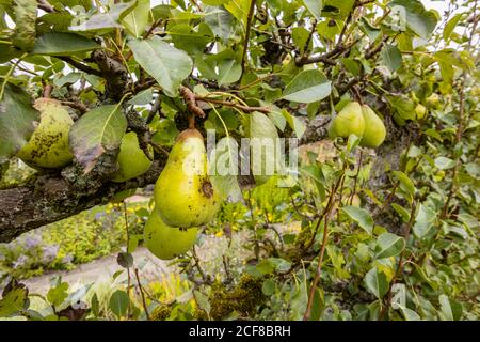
Which is larger when measured along its greatest length, the green leaf @ (262,146) or the ripe pear @ (187,184)?
Answer: That would be the ripe pear.
depth from camera for the twig @ (321,251)
No need to be exact.
Answer: The twig @ (321,251) sits about 68 cm away.
What is the distance between the camera and the green leaf @ (262,146)? No need to be exact.
Answer: It's about 51 cm away.
I'm about to grab the ripe pear @ (187,184). How wide is it? No need to be exact.
Answer: About 6 cm, judging by the image.
The green leaf @ (262,146) to the ripe pear @ (187,184), how far? No need to be exact.
Answer: 9 cm
